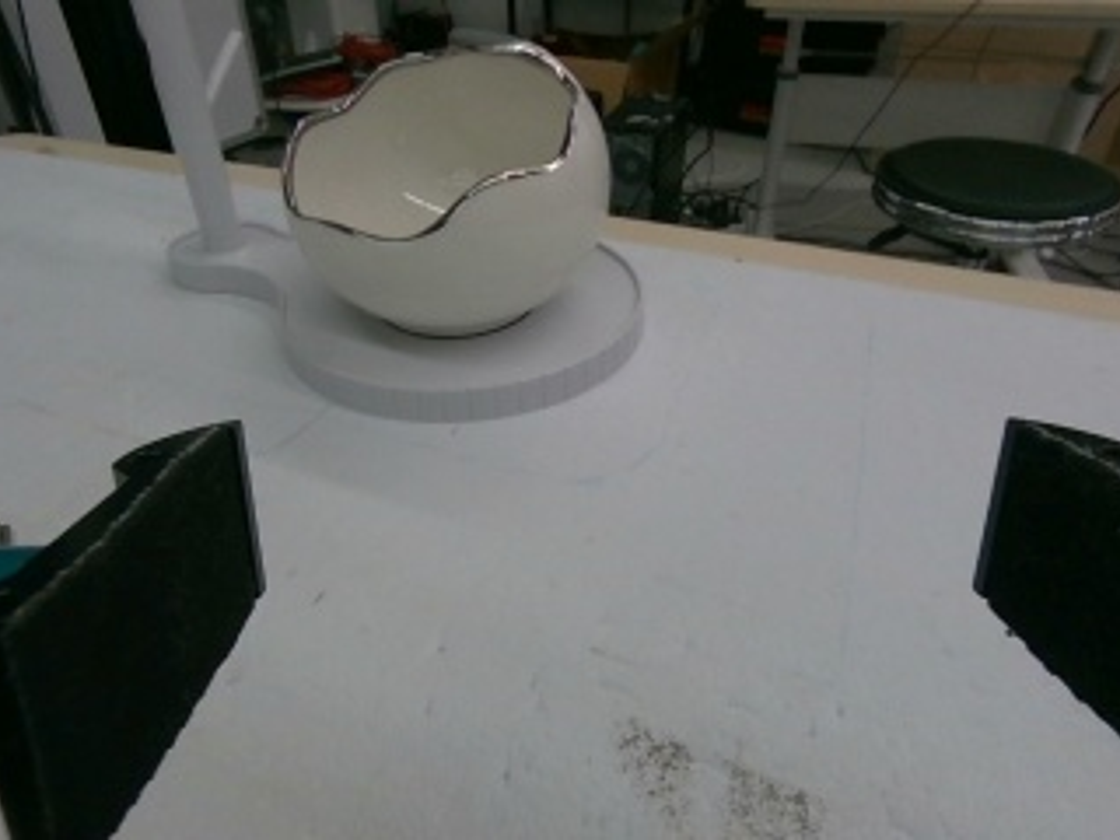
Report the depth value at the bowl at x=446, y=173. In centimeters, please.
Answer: 36.4
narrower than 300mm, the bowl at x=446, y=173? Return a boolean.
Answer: True
